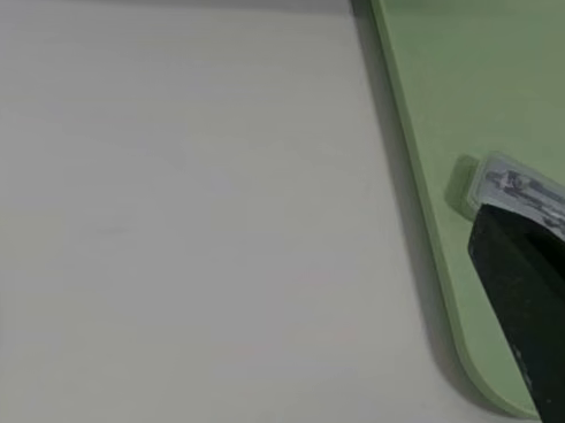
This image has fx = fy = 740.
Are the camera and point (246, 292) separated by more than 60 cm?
No
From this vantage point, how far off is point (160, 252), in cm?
~32 cm
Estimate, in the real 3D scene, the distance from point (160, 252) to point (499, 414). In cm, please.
~16 cm
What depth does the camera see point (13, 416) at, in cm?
~27 cm
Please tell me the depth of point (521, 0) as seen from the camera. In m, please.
~0.47 m
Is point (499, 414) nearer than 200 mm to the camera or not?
No
